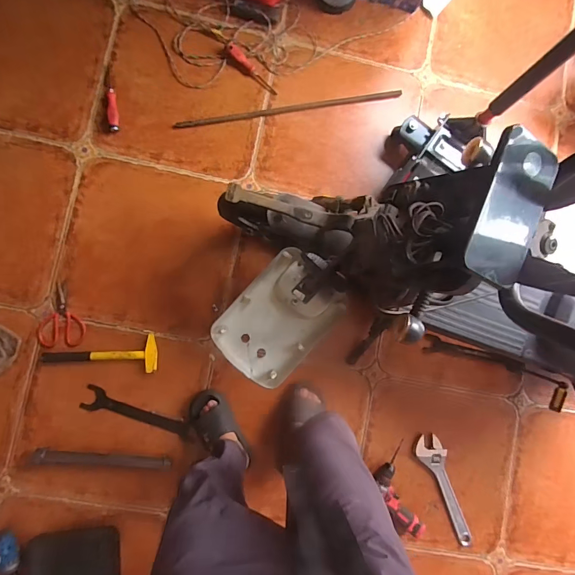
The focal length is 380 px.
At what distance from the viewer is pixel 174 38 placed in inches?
43.53

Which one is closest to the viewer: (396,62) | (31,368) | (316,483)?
(316,483)

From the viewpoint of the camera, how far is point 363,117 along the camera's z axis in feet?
3.897

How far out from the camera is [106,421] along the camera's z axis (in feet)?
3.574

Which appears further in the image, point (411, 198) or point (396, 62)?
point (396, 62)

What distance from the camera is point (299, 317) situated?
2.519 feet

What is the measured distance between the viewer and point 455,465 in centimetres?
117.0

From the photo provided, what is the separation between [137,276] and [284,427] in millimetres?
627

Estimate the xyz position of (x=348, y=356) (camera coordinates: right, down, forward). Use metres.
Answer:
(0.188, 0.213, 1.176)

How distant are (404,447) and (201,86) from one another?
1.238 meters

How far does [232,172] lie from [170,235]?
0.266 metres

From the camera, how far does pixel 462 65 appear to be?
3.988ft

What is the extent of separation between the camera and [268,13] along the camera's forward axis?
1121 mm

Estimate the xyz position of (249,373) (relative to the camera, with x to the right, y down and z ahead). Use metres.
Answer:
(-0.077, 0.171, 0.766)

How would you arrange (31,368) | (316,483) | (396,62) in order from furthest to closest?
(396,62) → (31,368) → (316,483)

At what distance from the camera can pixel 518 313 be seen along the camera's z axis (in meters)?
0.415

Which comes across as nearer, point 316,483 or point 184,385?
point 316,483

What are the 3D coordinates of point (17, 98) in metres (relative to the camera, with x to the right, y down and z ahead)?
(-0.758, -0.529, 1.073)

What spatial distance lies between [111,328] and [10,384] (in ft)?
1.037

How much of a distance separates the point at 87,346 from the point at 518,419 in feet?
4.340

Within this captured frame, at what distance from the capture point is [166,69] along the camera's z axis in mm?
1115

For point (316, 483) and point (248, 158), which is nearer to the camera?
point (316, 483)

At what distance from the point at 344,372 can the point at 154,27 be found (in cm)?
115.4
